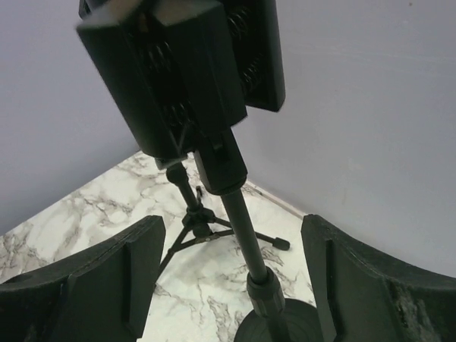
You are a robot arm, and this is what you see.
**Question:** Going 4 in along the direction the fingers point: short of the tripod stand at (196,221) still?
A. Yes
B. No
**Answer:** A

**Question:** In the photo, does the tripod stand at (196,221) appear to the left of the hand?
A. No
B. Yes
**Answer:** B

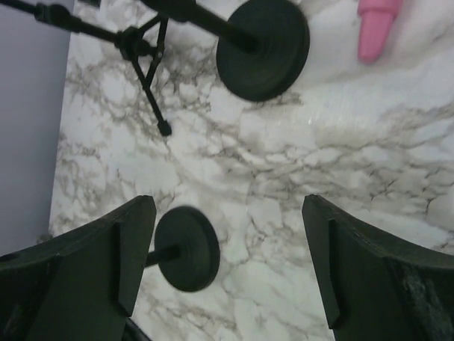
**Question:** Going 10 in along the direction the fingers point: short of the pink microphone still?
A. Yes
B. No
**Answer:** B

**Question:** In the photo, does the pink microphone appear to the left of the hand?
A. Yes
B. No
**Answer:** B

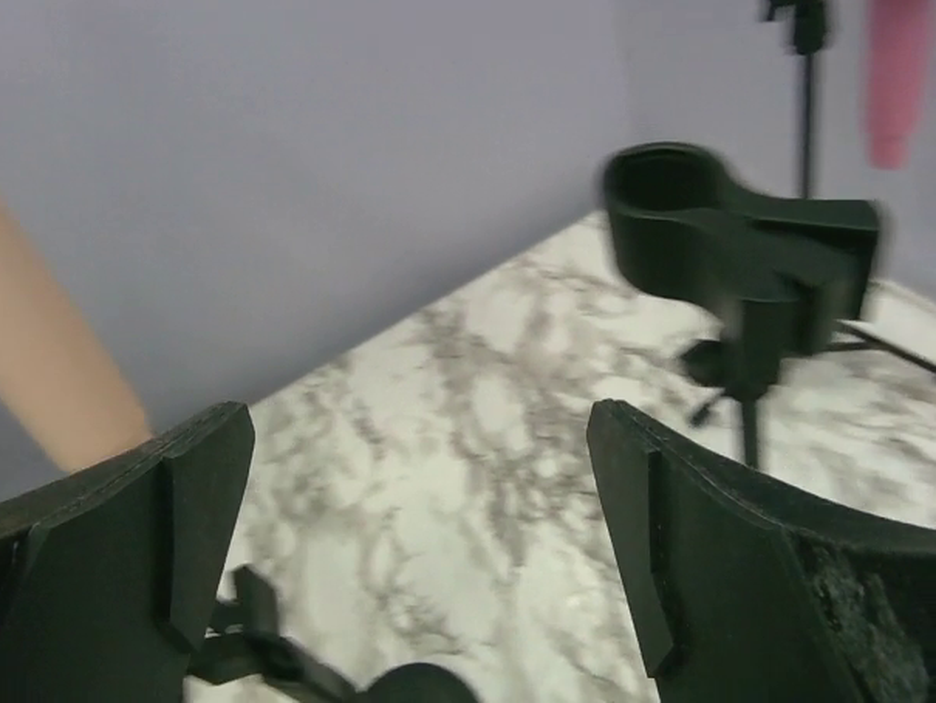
**Question:** Going 20 in along the direction the fingers point: short of the pink microphone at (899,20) still?
A. Yes
B. No
**Answer:** B

**Question:** In the photo, does the pink microphone appear to the left of the hand?
A. No
B. Yes
**Answer:** A

